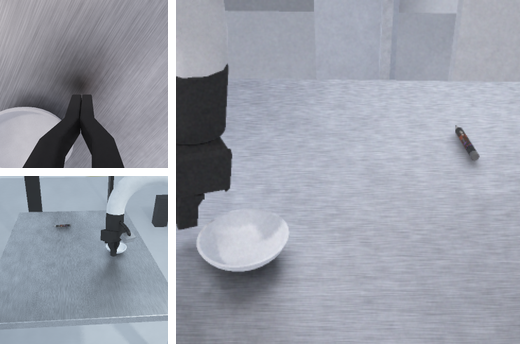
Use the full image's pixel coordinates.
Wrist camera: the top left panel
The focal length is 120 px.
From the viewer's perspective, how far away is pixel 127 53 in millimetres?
125

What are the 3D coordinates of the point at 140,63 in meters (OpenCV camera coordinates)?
(0.061, -0.022, 0.129)

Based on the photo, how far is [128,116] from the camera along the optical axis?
0.512ft

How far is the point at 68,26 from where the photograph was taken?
11.4cm

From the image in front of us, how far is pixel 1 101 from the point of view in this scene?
0.461 feet

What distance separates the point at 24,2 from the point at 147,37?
0.115 m

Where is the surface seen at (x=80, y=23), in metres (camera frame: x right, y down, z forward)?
(-0.003, -0.055, 0.113)

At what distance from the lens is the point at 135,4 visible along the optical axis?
10.8cm

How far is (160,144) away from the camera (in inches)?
7.06

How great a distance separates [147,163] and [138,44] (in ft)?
0.627

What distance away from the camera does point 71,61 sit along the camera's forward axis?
0.413 ft

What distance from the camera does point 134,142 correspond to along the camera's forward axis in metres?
0.175

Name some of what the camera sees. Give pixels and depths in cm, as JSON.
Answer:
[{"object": "bowl", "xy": [14, 135], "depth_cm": 15.4}]
